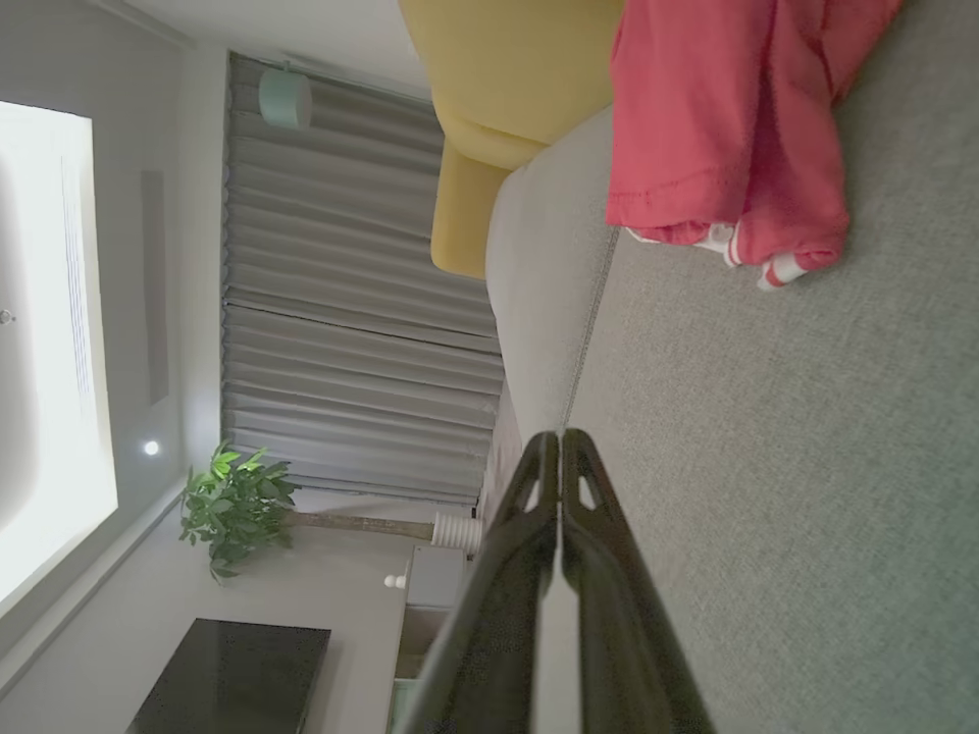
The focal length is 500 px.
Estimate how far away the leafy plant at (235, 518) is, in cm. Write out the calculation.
Physical size ≈ 74.3 cm
Endpoints: (231, 577), (241, 459)
Apparent size = √((241 − 231)² + (577 − 459)²) = 118 px
Depth = focal length × physical size / apparent size = 500 × 74.3 / 118 = 314.8 cm
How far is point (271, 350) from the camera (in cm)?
366.3
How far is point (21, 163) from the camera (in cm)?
214.8
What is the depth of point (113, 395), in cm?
292.6
